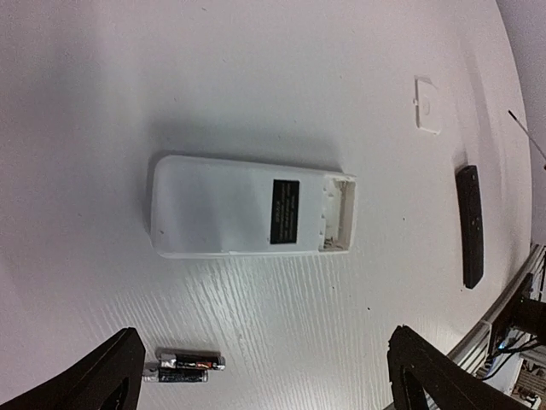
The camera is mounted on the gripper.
Is the batteries closer to the right or left edge of the photo?
[A] right
[B] left
=> [B] left
Calling sorted(objects, key=lambda o: o.y) on pixel coordinates with y pointing down, which is last, the batteries or the remote control?
[A] the remote control
[B] the batteries
=> [B] the batteries
